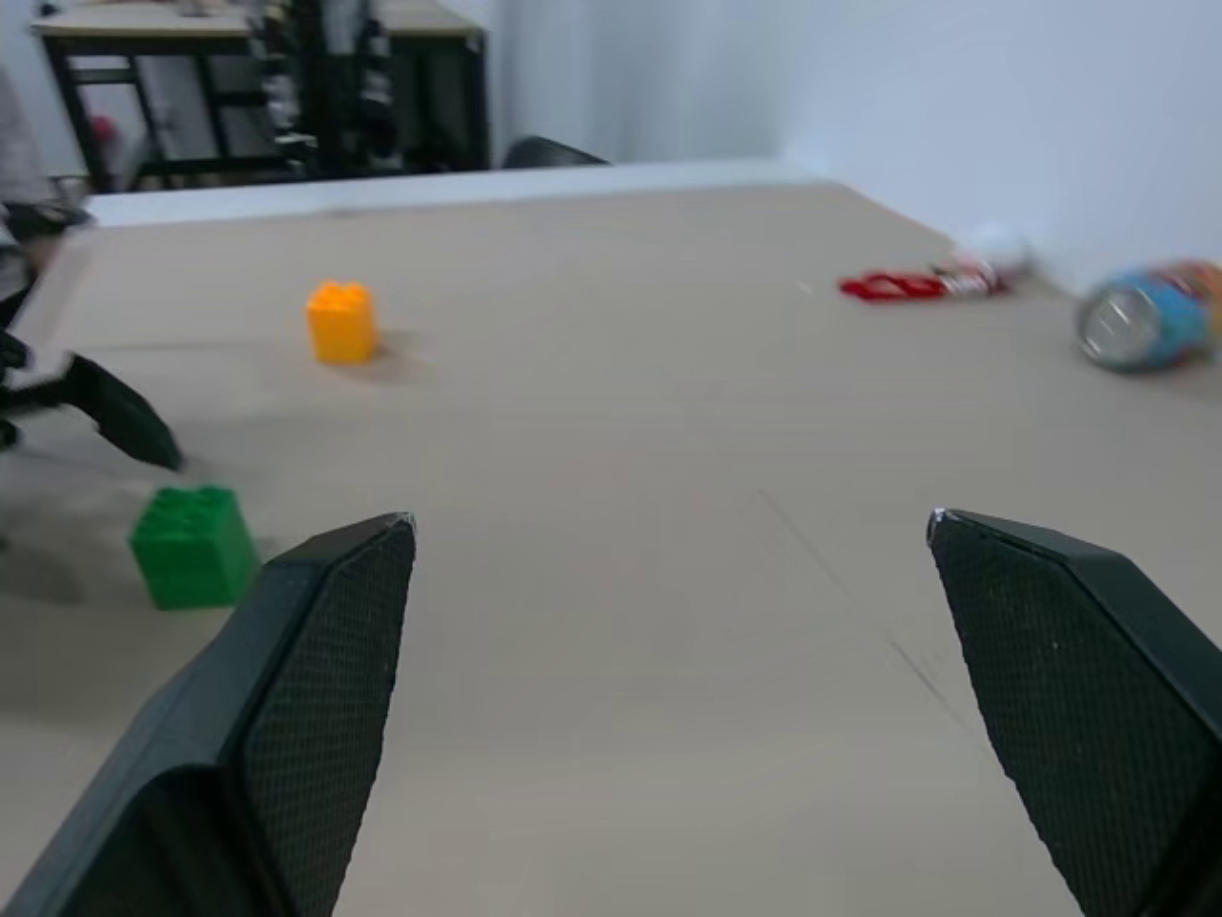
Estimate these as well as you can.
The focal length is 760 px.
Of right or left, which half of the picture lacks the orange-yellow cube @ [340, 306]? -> right
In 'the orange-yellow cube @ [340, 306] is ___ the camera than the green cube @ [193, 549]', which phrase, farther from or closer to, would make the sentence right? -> farther from
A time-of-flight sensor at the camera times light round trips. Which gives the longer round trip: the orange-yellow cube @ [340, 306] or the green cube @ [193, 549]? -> the orange-yellow cube
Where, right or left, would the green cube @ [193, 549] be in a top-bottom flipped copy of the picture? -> left
